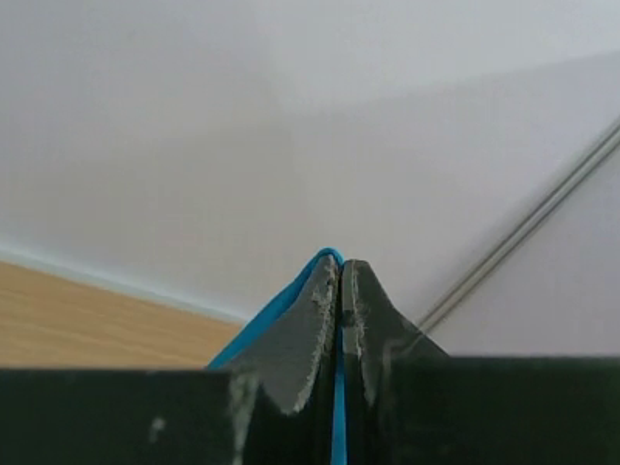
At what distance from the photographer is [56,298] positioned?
0.912 metres

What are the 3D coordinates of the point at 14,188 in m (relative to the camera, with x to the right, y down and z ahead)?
(-0.406, -0.062, 0.867)

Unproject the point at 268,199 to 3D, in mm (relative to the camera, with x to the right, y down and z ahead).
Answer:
(-65, -54, 991)

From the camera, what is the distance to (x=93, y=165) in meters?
0.874

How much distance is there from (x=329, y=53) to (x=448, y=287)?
61.2 cm

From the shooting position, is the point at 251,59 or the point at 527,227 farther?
the point at 527,227

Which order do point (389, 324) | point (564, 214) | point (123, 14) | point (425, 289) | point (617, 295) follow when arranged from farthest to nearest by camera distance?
point (425, 289)
point (564, 214)
point (617, 295)
point (123, 14)
point (389, 324)

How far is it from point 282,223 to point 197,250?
0.479ft

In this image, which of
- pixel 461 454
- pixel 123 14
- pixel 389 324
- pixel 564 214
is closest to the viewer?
pixel 461 454

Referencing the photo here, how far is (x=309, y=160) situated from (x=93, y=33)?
359 mm

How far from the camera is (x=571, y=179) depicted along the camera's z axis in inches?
44.22

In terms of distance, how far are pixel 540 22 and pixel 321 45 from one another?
348 mm

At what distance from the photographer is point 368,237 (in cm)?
110.4

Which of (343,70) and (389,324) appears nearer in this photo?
(389,324)

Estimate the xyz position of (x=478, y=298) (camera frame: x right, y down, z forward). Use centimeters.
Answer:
(34.4, 13.4, 122.8)

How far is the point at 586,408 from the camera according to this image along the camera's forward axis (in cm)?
3.2

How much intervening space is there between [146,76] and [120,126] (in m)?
0.083

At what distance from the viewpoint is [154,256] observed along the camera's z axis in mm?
1009

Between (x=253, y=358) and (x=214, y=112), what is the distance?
80.9 centimetres

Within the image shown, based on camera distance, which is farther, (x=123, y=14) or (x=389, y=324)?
(x=123, y=14)

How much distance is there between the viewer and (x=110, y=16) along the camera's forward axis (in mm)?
745

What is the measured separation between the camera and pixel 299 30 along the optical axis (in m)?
0.814

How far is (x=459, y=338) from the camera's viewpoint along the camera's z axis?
123.1 cm
